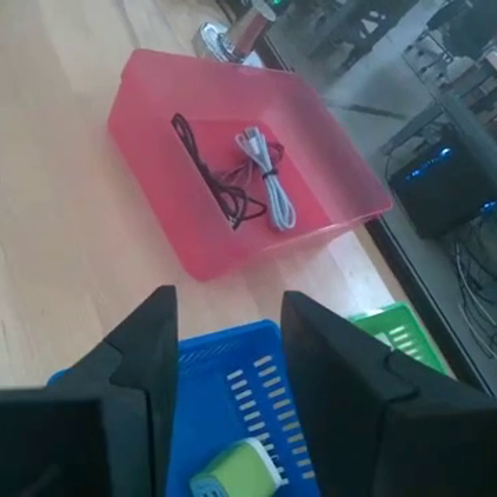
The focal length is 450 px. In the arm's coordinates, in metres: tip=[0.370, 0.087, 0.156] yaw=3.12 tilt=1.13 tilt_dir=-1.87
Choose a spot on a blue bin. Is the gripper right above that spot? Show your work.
Blue bin: at (234, 406)
Where the gripper would land: (43, 470)
Error right in the picture ≈ 0.116 m
Error up in the picture ≈ 0.054 m
Picture right, in the arm's axes = (cos(yaw), sin(yaw)) = (cos(3.12), sin(3.12)) = (-1.000, 0.022)
Picture up, in the arm's axes = (-sin(yaw), cos(yaw)) = (-0.022, -1.000)
Move = error right * picture right + error up * picture up = 0.116 * (-1.000, 0.022) + 0.054 * (-0.022, -1.000) = (-0.117, -0.051) m
Goal = tip + move = (0.370, 0.087) + (-0.117, -0.051) = (0.253, 0.036) m
Distance to move = sqrt((-0.117)^2 + (-0.051)^2) = 0.128 m
Lined up (within 0.02 m)? 0.128 >= 0.02, so no
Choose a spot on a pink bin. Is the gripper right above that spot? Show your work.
Pink bin: at (228, 97)
Where the gripper would land: (43, 470)
Error right in the picture ≈ 0.100 m
Error up in the picture ≈ 0.361 m
Picture right, in the arm's axes = (cos(yaw), sin(yaw)) = (cos(3.12), sin(3.12)) = (-1.000, 0.022)
Picture up, in the arm's axes = (-sin(yaw), cos(yaw)) = (-0.022, -1.000)
Move = error right * picture right + error up * picture up = 0.100 * (-1.000, 0.022) + 0.361 * (-0.022, -1.000) = (-0.108, -0.359) m
Goal = tip + move = (0.370, 0.087) + (-0.108, -0.359) = (0.262, -0.272) m
Distance to move = sqrt((-0.108)^2 + (-0.359)^2) = 0.375 m
Lined up (within 0.02 m)? 0.375 >= 0.02, so no
